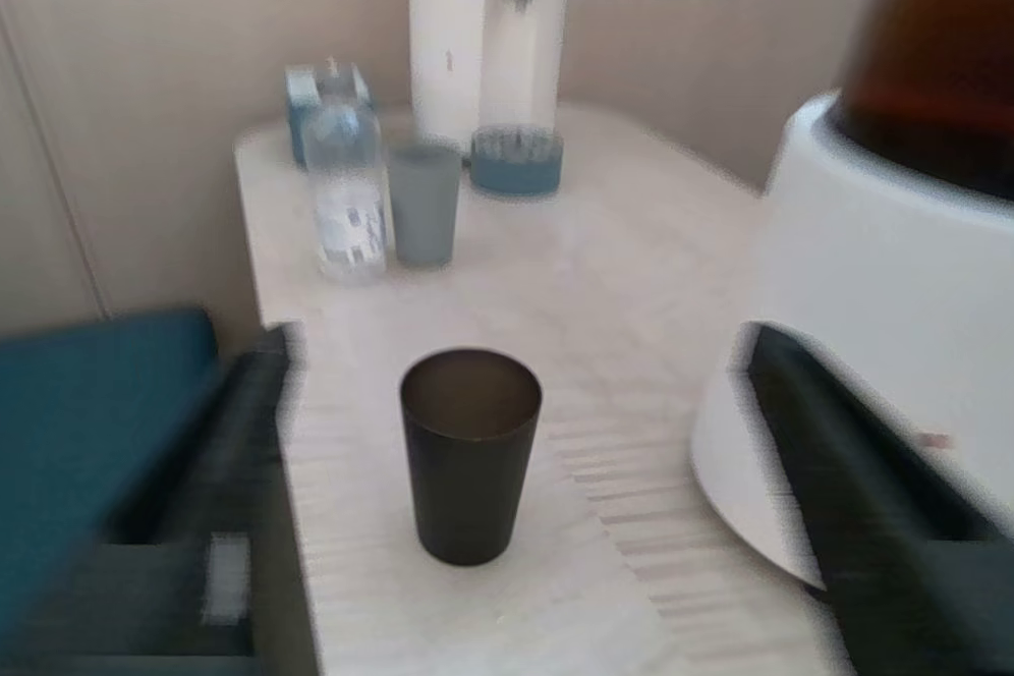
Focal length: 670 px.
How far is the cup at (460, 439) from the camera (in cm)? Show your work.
Real span ≈ 12.5 cm
Endpoints: (435, 556), (481, 349)
Span in pixels = sqrt((481 - 435)^2 + (556 - 349)^2) = 212 px
Depth = focal length * real span / span in pixels = 670 * 12.5 / 212 = 39.5 cm
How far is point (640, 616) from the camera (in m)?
0.373
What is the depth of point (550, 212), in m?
0.811
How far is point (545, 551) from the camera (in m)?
0.408
